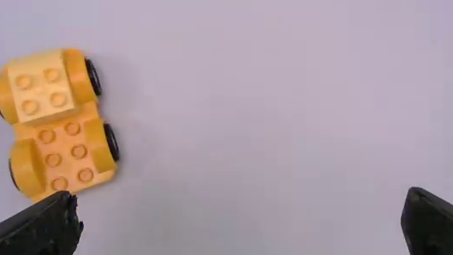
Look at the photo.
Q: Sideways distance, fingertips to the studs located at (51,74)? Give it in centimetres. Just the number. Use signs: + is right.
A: -11.6
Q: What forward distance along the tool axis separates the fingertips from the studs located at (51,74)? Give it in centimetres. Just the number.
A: 11.7
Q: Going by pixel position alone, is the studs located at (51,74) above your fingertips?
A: yes
